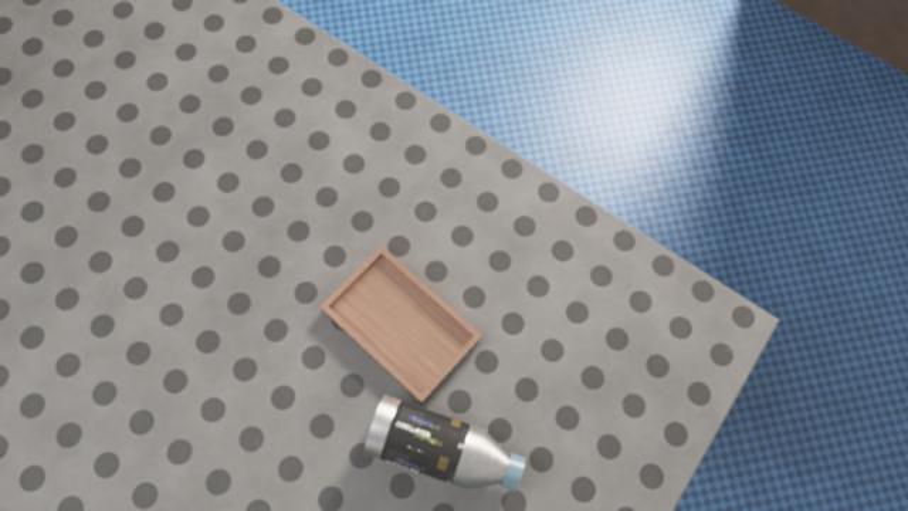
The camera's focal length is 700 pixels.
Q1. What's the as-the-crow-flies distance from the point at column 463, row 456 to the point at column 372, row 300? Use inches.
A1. 7.0

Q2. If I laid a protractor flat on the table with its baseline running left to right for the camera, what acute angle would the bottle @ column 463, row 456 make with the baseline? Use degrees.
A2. 18

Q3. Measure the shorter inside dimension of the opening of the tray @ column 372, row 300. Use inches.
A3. 2.9

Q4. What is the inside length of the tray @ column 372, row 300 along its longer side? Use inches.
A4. 4.8

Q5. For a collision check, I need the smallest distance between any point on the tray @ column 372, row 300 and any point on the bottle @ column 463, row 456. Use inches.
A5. 0.3

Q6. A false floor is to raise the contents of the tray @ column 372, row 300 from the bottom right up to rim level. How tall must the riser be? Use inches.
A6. 0.4

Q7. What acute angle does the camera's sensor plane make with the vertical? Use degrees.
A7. 72

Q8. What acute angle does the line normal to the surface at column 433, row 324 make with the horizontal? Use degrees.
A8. 90

